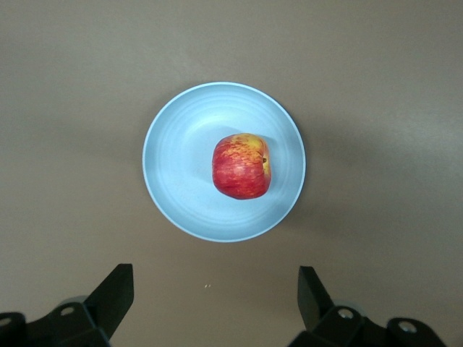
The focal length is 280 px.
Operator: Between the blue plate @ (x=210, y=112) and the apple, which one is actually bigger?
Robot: The blue plate
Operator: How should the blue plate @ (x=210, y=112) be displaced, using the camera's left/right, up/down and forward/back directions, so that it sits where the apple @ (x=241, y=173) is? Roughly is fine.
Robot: 4 cm to the right; 8 cm down; 6 cm back
